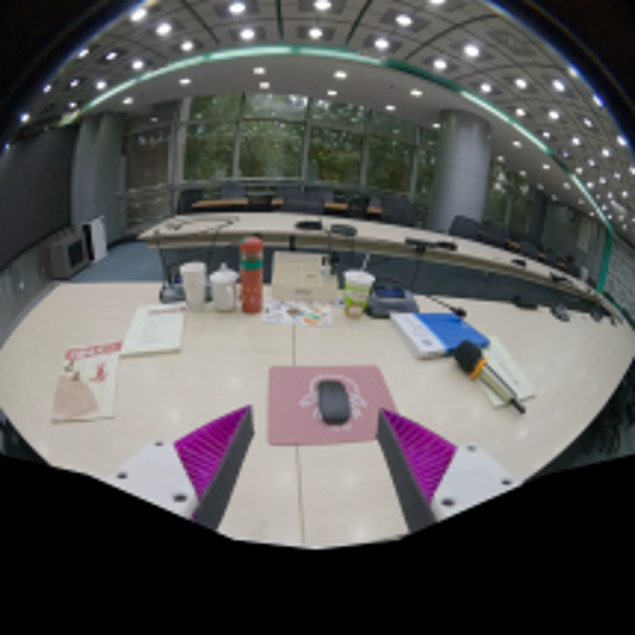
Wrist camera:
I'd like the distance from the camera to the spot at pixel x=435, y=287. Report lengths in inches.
139.8 in
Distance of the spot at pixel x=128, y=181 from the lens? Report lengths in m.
3.842 m
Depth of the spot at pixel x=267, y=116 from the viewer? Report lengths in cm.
392.0 cm
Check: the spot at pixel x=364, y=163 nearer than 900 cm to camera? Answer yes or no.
Yes
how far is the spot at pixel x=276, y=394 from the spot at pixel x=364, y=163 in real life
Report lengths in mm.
5634 mm
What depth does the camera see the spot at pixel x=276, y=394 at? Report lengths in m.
0.508 m
